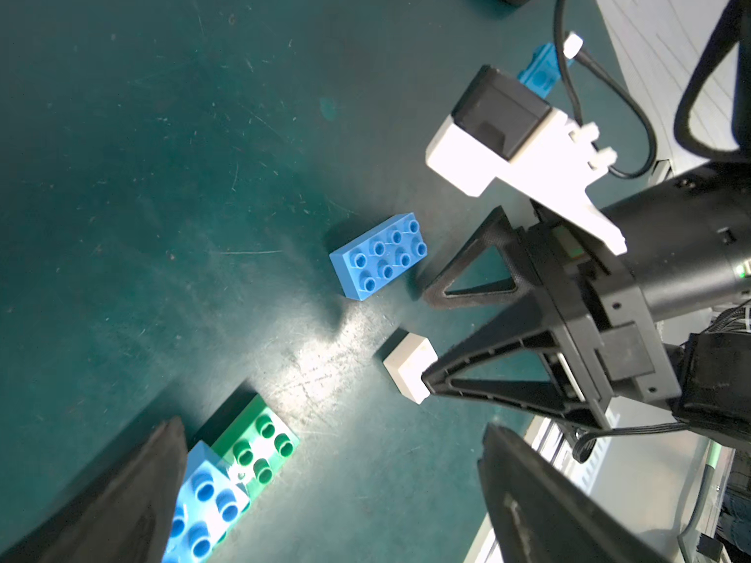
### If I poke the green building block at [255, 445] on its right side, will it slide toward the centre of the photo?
no

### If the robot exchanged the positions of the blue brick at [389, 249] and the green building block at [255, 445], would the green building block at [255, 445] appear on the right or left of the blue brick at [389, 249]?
right

